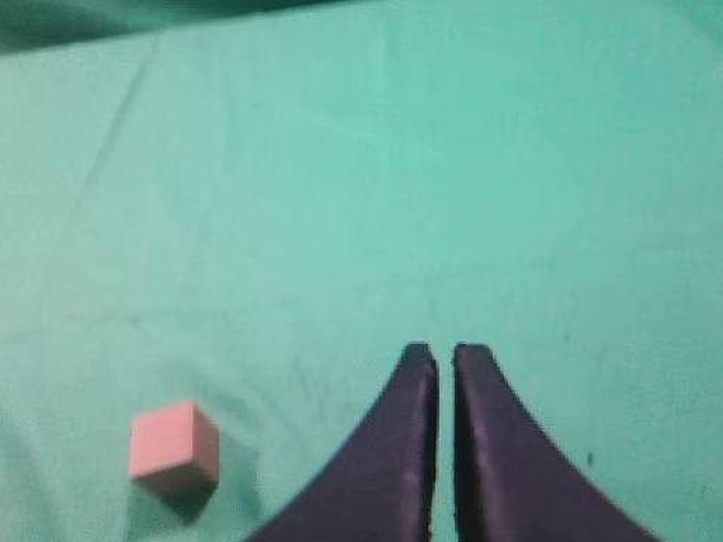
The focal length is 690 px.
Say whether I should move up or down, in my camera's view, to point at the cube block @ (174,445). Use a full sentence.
Judging by the wrist camera, the tool tip reaches alignment with the cube block @ (174,445) by moving down.
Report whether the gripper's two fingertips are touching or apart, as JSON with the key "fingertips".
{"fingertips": "apart"}
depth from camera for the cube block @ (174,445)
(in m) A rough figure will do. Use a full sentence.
Looking through the camera, the cube block @ (174,445) is about 0.32 m away.
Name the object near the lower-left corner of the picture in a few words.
A reddish-pink cube block
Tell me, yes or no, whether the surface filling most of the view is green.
Yes, it is green.
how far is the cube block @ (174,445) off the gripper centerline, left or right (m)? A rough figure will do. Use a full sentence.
To be in line with the cube block @ (174,445), the fingertips should slide 0.12 m left.
